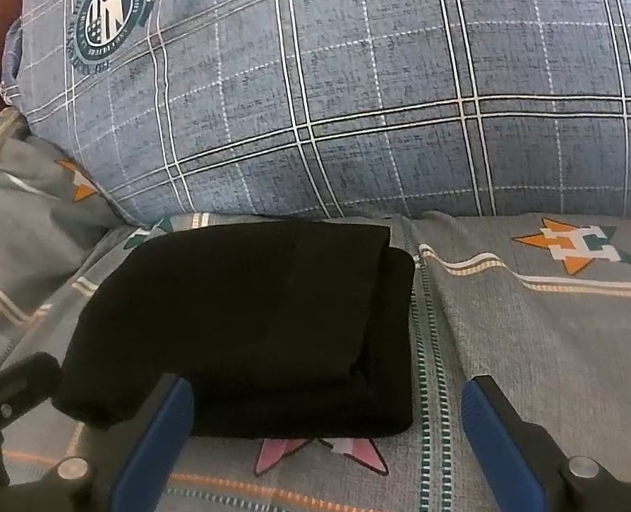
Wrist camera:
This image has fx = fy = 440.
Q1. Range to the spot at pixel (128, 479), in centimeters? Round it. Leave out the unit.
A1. 7

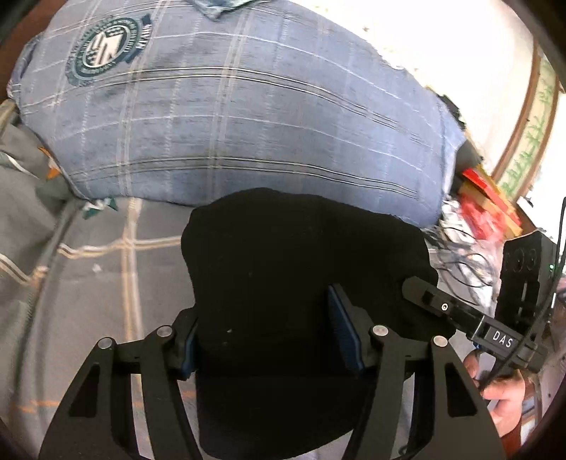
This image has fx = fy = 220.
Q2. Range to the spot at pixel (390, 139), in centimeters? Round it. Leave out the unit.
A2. 45

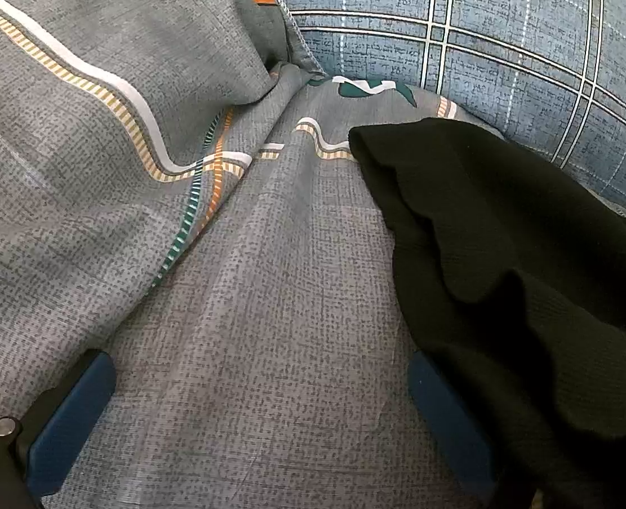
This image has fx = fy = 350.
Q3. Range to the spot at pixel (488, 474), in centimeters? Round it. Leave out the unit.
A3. 6

